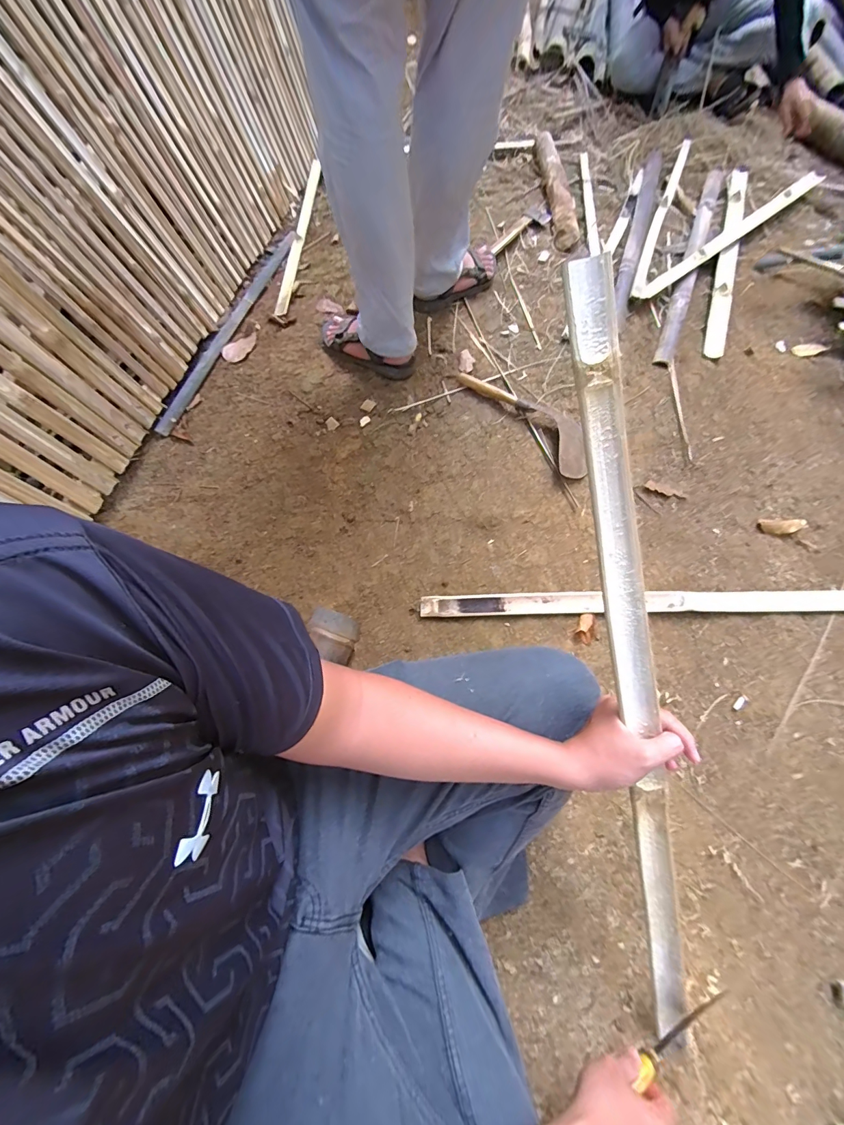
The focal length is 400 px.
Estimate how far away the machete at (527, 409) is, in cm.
93.3
